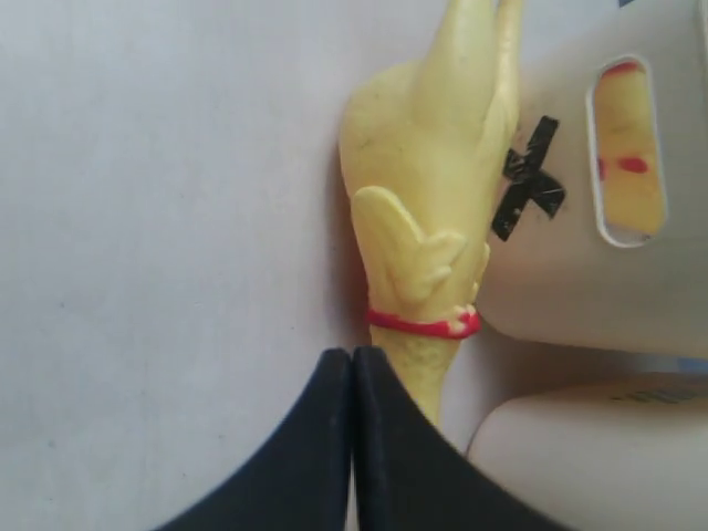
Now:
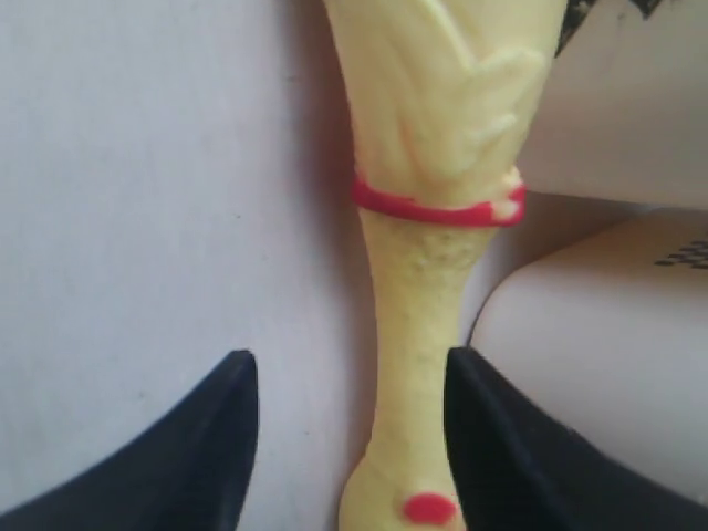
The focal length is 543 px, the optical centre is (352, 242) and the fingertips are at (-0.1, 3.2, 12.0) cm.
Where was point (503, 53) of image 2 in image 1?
[440, 234]
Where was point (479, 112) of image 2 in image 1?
[428, 265]
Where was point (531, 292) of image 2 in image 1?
[517, 417]
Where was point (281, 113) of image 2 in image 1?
[325, 268]
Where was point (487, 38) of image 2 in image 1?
[431, 226]
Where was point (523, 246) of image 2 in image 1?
[512, 385]
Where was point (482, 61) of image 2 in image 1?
[429, 238]
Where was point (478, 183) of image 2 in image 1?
[436, 308]
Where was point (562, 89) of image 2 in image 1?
[510, 264]
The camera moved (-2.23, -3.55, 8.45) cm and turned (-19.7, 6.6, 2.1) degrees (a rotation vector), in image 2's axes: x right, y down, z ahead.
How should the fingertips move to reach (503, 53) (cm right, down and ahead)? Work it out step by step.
Match in image 1: (440, 234)
Lens distortion: small
With the camera's turn undone = (440, 234) rotated by (19.7, -6.6, -2.1) degrees = (376, 37)
Shift in x = 376 - 503 = -127 px
Pixels from centre = 376 - 352 = 24 px
Depth = (focal length · move right - pixels from centre · move ahead) / shift = (543 · (-2.23) - 24 · 8.45) / (-127) = (-1210.89 - 202.8) / (-127) = -1413.69 / (-127) = 11.1 cm
Right of the camera = (x - centre x) · depth / focal length = (503 - 352) · 11.1 / 543 = 3.1 cm
Down from the camera = (y - centre y) · depth / focal length = (53 - 242) · 11.1 / 543 = -3.9 cm
Offset = (right, down, depth) - fingertips = (3.1, -3.9, 11.1) - (-0.1, 3.2, 12.0) = (3.2, -7.1, -0.9) cm
Between the fingers? no
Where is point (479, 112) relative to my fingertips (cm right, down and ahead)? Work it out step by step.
Match in image 1: (428, 265)
Lens distortion: small
With the camera's turn undone = (428, 265) rotated by (19.7, -6.6, -2.1) degrees = (364, 72)
Shift in x = 364 - 479 = -115 px
Pixels from centre = 364 - 352 = 12 px
Depth = (focal length · move right - pixels from centre · move ahead) / shift = (543 · (-2.23) - 12 · 8.45) / (-115) = (-1210.89 - 101.4) / (-115) = -1312.29 / (-115) = 11.4 cm
Right of the camera = (x - centre x) · depth / focal length = (479 - 352) · 11.4 / 543 = 2.7 cm
Down from the camera = (y - centre y) · depth / focal length = (112 - 242) · 11.4 / 543 = -2.7 cm
Offset = (right, down, depth) - fingertips = (2.7, -2.7, 11.4) - (-0.1, 3.2, 12.0) = (2.8, -5.9, -0.6) cm
Between the fingers? no
